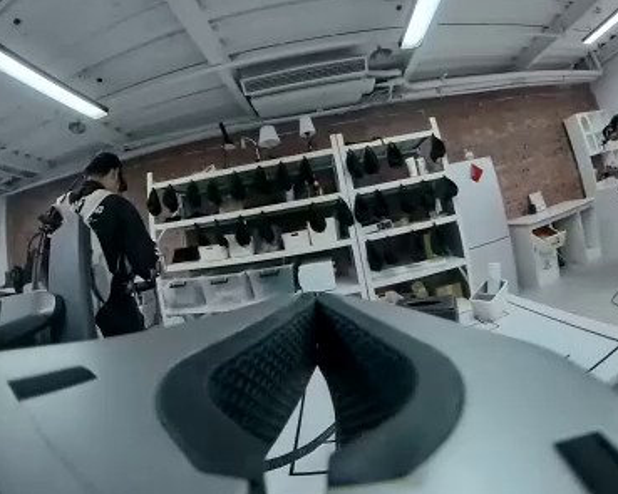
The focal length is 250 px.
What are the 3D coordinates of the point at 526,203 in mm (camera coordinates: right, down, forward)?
(3001, -415, 2818)

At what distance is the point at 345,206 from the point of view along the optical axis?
88.79 inches

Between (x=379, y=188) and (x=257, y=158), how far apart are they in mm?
1370

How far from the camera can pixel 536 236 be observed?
226.6 centimetres

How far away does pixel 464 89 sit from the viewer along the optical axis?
8.264 feet

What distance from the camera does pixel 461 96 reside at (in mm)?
2733

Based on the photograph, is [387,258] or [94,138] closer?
[387,258]

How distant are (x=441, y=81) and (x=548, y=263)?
2510 millimetres

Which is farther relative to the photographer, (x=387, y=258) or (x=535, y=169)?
(x=535, y=169)

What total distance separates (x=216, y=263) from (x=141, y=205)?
6.058 feet

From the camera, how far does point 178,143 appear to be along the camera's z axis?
3.115 metres

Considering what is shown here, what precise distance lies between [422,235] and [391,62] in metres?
2.093

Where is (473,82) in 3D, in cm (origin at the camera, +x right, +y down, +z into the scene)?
(210.8, -194.2, 236.2)

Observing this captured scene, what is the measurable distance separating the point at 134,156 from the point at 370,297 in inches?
146.83

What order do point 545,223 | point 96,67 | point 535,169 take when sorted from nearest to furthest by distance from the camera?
point 96,67
point 545,223
point 535,169

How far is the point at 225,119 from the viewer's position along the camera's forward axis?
3.089 meters

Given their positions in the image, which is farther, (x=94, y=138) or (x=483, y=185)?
(x=94, y=138)

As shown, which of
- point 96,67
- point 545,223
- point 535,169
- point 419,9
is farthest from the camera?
point 535,169

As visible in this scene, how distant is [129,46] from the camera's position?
1.515 m

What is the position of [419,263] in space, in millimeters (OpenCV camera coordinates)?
(1078, 199, 2427)

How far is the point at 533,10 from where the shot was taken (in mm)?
1354

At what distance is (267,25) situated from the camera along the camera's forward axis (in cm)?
163.8

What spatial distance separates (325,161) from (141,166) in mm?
2775
